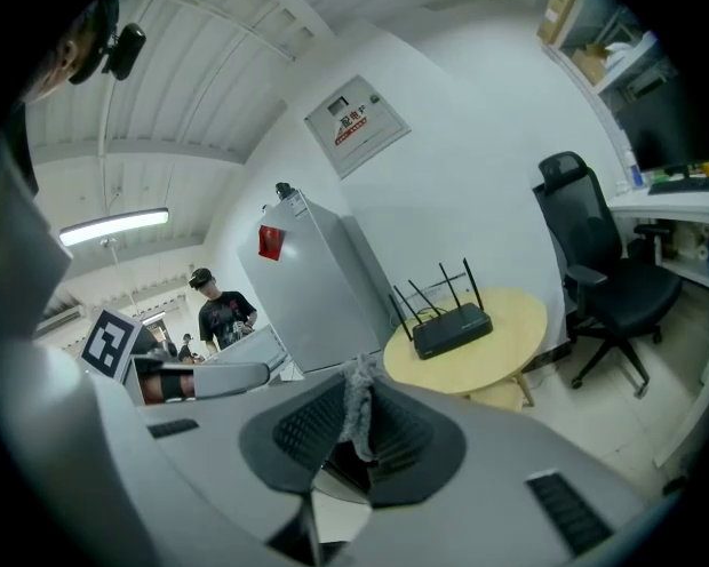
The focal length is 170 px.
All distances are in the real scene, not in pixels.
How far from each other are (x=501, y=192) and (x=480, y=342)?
75.3cm

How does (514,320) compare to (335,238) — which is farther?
(335,238)

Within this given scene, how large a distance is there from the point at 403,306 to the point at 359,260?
44.0 cm

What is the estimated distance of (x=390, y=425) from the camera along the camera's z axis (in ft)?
0.250

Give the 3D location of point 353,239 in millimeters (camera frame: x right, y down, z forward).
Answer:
(-5, -322, 1239)

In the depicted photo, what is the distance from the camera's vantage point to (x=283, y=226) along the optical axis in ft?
2.545

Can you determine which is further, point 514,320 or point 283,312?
point 283,312

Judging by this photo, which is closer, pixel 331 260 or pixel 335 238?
pixel 331 260

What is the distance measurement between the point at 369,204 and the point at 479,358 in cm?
89.5

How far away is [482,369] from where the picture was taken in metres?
0.338

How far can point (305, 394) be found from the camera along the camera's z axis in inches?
2.86

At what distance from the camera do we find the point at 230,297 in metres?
1.369

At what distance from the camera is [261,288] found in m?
0.883

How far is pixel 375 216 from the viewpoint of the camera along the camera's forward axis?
3.096 feet

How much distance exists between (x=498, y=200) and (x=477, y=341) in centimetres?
71.5

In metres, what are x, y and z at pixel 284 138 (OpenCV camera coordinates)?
(-0.641, -1.313, 1.239)

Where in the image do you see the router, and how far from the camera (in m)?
[453,330], 0.492 m

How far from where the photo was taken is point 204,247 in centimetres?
236.5
